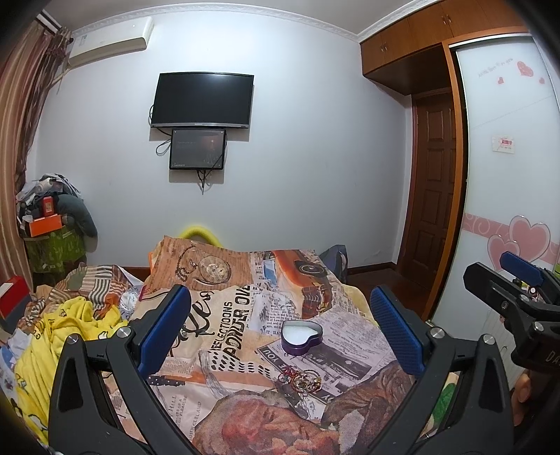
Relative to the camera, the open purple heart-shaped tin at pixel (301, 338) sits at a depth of 17 inches.
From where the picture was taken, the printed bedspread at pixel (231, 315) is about 21 inches away.
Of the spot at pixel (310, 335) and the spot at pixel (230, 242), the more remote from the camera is the spot at pixel (230, 242).
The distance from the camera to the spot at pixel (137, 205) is 53 inches.
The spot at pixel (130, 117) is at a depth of 46 inches.
